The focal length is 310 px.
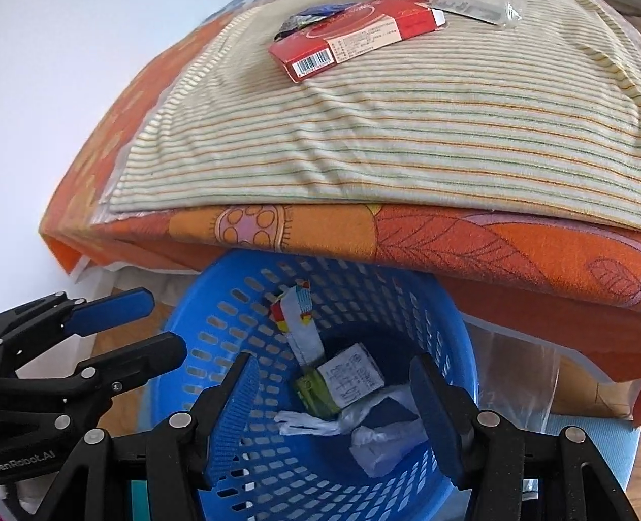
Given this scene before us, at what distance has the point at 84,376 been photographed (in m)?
0.09

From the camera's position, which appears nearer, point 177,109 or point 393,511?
point 393,511

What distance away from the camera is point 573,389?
0.28 meters

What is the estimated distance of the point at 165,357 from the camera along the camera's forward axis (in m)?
0.12

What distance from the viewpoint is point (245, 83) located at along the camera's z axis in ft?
0.87

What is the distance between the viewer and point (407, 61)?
0.627 ft

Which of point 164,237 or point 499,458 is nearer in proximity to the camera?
point 499,458

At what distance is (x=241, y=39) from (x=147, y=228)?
0.31 meters

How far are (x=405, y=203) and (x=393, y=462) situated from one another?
1.015 ft

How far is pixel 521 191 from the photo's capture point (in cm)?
12.6

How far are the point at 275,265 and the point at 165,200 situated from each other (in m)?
0.11

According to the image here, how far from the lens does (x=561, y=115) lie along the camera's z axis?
131 mm

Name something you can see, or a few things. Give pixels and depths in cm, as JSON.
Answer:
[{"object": "tube", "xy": [303, 321], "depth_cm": 32.3}, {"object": "milk carton", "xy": [341, 387], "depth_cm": 36.5}]

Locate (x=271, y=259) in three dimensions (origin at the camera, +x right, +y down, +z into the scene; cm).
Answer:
(-4.1, -0.1, 26.5)

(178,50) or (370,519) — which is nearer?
(370,519)

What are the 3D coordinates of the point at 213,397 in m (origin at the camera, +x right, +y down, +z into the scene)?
(-0.034, 0.042, 0.087)

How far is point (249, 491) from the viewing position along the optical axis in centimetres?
21.7
